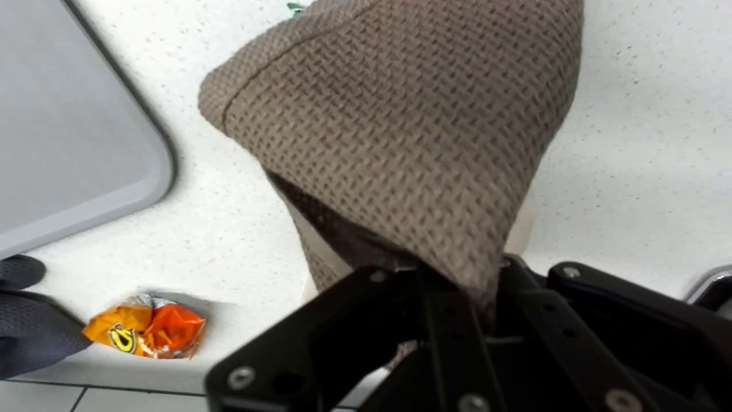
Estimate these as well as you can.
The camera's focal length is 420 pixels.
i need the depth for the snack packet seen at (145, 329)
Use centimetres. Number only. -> 43.4
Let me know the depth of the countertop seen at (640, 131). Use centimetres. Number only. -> 36.4
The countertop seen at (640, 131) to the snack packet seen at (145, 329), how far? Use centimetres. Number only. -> 51.3
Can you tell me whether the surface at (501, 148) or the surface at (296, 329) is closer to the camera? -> surface at (296, 329)
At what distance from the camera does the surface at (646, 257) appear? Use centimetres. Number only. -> 44.3
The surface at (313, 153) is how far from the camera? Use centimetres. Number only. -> 14.1
